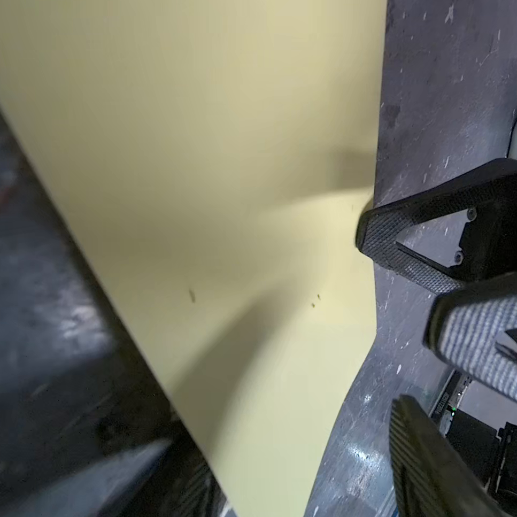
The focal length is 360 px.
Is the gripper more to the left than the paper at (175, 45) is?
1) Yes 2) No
2) No
